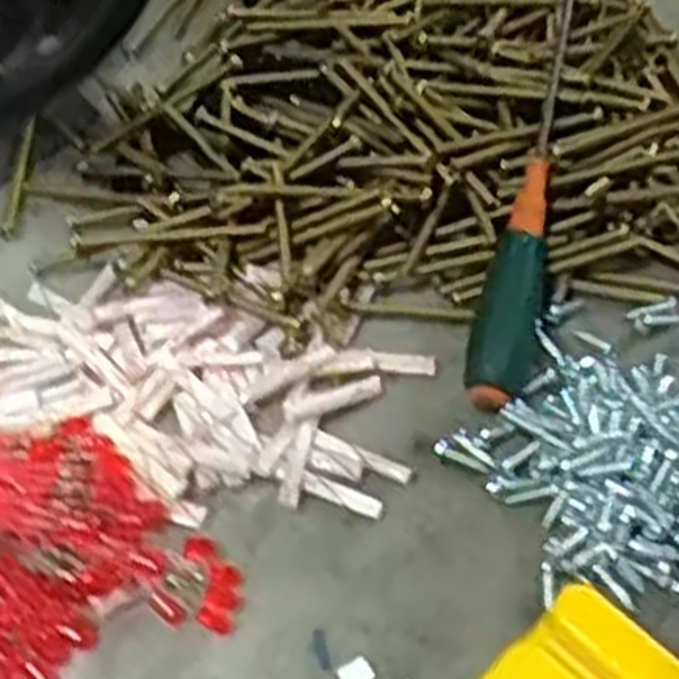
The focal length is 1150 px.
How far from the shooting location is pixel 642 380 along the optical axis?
311mm

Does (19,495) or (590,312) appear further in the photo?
(590,312)

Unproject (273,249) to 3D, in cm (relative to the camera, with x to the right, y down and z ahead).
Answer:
(-1.9, -2.6, 32.8)

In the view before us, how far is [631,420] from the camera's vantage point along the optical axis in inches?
11.73

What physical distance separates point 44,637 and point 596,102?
8.62 inches

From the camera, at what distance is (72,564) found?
273mm

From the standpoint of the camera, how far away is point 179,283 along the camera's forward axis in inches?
12.91

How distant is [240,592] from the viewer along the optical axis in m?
0.28

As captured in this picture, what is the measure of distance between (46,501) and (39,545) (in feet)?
0.04

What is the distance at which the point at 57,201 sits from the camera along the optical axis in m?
0.36

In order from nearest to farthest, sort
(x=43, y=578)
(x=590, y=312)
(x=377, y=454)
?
(x=43, y=578), (x=377, y=454), (x=590, y=312)

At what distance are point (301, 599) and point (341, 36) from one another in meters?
0.18

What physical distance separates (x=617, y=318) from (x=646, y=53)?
0.339 feet

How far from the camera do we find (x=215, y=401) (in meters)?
0.30

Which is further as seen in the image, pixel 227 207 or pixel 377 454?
pixel 227 207

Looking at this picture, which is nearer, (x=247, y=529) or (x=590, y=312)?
(x=247, y=529)

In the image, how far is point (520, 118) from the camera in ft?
1.16

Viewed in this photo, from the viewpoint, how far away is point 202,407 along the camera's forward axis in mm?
302

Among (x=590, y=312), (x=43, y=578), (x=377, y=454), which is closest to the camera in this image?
(x=43, y=578)

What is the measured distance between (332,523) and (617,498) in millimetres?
70

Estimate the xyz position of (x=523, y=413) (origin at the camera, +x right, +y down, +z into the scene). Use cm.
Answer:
(4.8, 1.9, 30.5)

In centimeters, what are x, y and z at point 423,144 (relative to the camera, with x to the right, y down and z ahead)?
(2.5, -5.7, 33.6)
